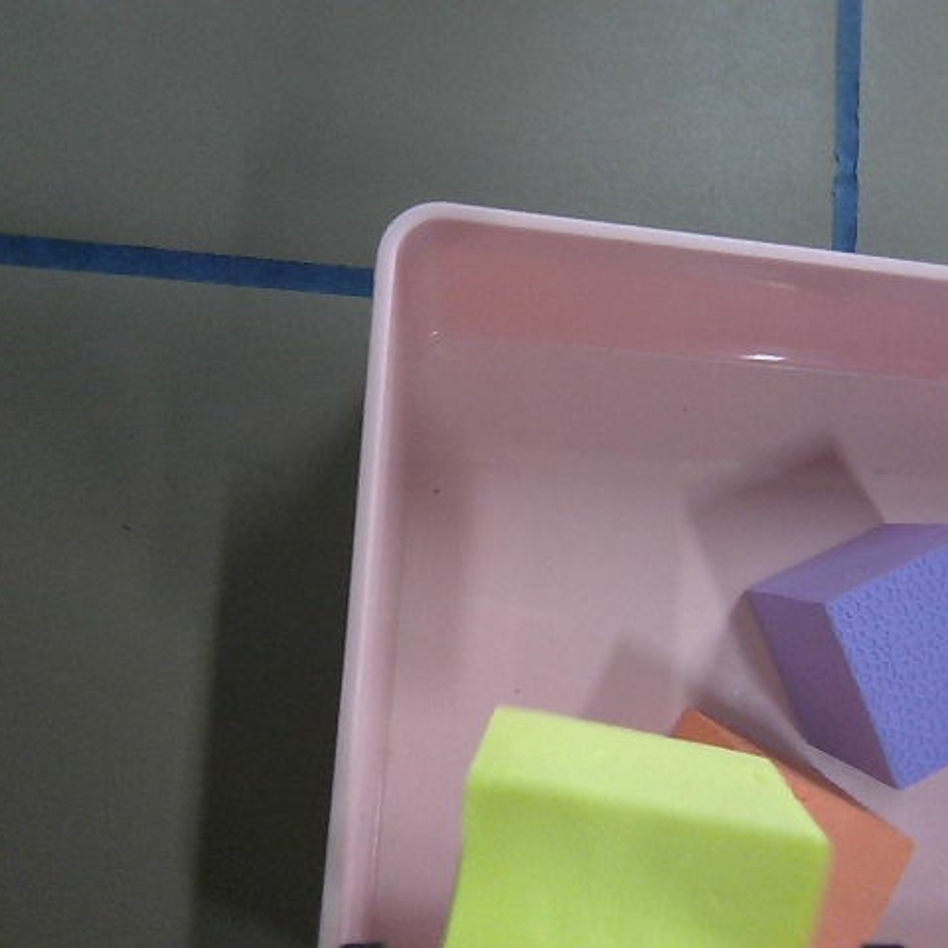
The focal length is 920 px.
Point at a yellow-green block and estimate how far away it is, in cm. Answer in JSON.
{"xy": [611, 838], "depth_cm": 13.9}
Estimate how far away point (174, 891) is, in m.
0.300
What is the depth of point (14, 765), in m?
0.295
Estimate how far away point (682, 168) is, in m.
0.339
